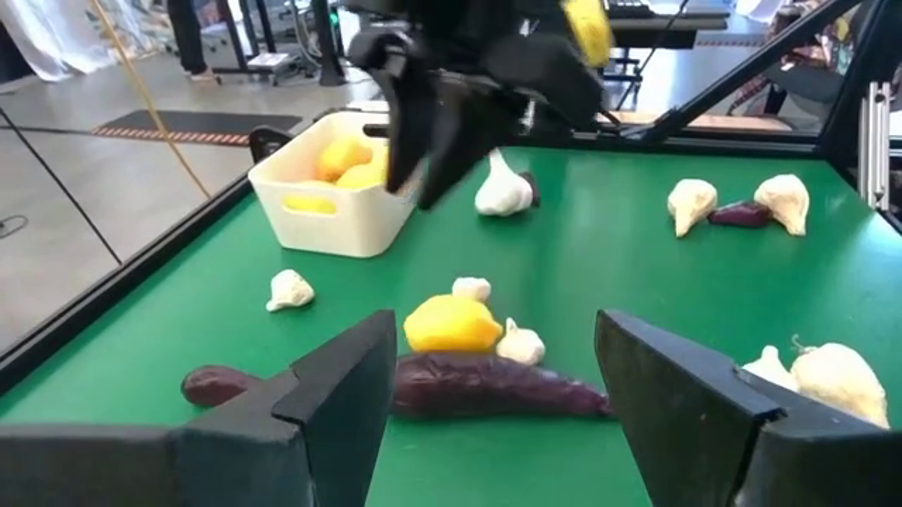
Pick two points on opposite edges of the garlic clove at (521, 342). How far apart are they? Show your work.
True size ≈ 3.3 cm
Edges: (504, 336), (545, 352)
Apparent size = √((545 − 504)² + (352 − 336)²) = 44 px
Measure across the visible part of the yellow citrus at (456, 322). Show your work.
True size ≈ 7.3 cm
Edges: (403, 321), (501, 324)
Apparent size = √((501 − 403)² + (324 − 321)²) = 98 px
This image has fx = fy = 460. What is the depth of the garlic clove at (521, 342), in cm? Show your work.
Depth = focal length × true size / apparent size = 460 × 3.3 / 44 = 34.5 cm
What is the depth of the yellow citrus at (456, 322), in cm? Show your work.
Depth = focal length × true size / apparent size = 460 × 7.3 / 98 = 34.3 cm
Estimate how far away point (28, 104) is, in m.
4.495
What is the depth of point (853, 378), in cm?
28.8
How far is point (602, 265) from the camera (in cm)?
45.1
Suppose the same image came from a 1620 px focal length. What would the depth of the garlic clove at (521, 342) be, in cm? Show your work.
Depth = focal length × true size / apparent size = 1620 × 3.3 / 44 = 121.5 cm
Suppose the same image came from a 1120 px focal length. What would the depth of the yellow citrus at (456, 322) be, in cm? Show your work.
Depth = focal length × true size / apparent size = 1120 × 7.3 / 98 = 83.4 cm
